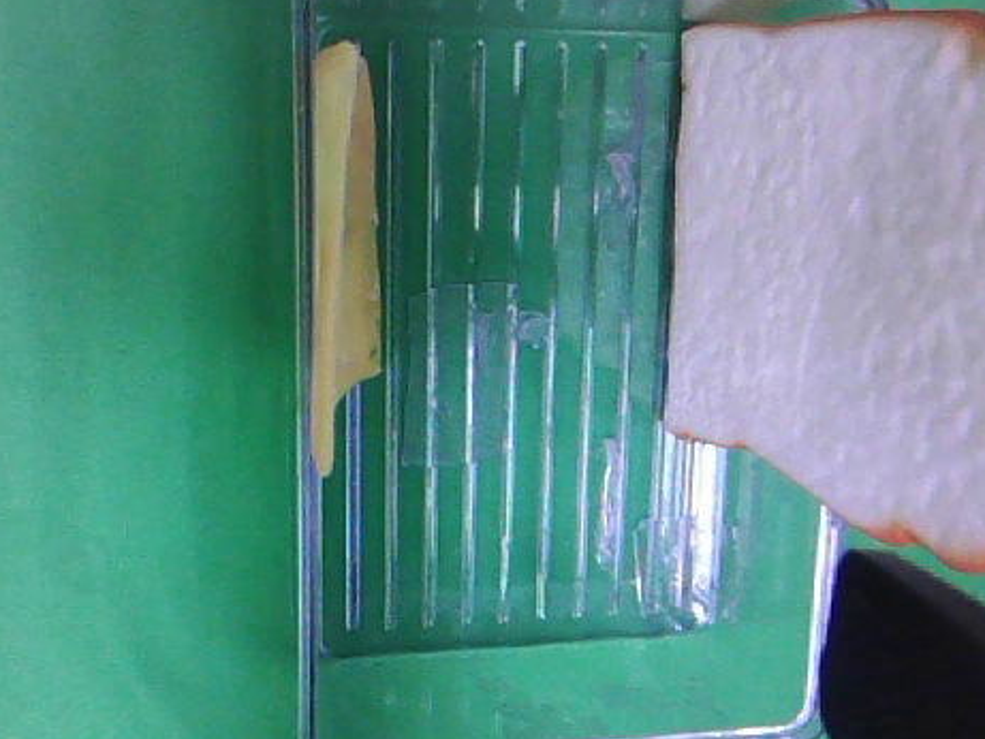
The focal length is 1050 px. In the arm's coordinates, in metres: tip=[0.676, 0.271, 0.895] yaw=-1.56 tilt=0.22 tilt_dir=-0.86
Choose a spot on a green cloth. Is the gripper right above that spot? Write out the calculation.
Green cloth: pixel (7, 336)
Spot straight below the gripper: (282, 335)
Error right in the picture ≈ -0.069 m
Error up in the picture ≈ 0.001 m
Picture right, in the arm's axes = (cos(yaw), sin(yaw)) = (cos(-1.56), sin(-1.56)) = (0.011, -1.000)
Picture up, in the arm's axes = (-sin(yaw), cos(yaw)) = (1.000, 0.011)
Move = error right × picture right + error up × picture up = -0.069 × (0.011, -1.000) + 0.001 × (1.000, 0.011) = (0.000, 0.069) m
Goal = tip + move = (0.676, 0.271) + (0.000, 0.069) = (0.676, 0.340) m
Length of the move = √(0.000² + 0.069²) = 0.069 m
Lined up (within 0.02 m)? 0.069 ≥ 0.02, so no
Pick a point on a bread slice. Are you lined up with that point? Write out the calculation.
Bread slice: pixel (881, 295)
Spot straight below the gripper: (282, 335)
Error right in the picture ≈ 0.111 m
Error up in the picture ≈ 0.025 m
Picture right, in the arm's axes = (cos(yaw), sin(yaw)) = (cos(-1.56), sin(-1.56)) = (0.011, -1.000)
Picture up, in the arm's axes = (-sin(yaw), cos(yaw)) = (1.000, 0.011)
Move = error right × picture right + error up × picture up = 0.111 × (0.011, -1.000) + 0.025 × (1.000, 0.011) = (0.026, -0.111) m
Goal = tip + move = (0.676, 0.271) + (0.026, -0.111) = (0.702, 0.160) m
Length of the move = √(0.026² + (-0.111)²) = 0.114 m
Lined up (within 0.02 m)? 0.114 ≥ 0.02, so no
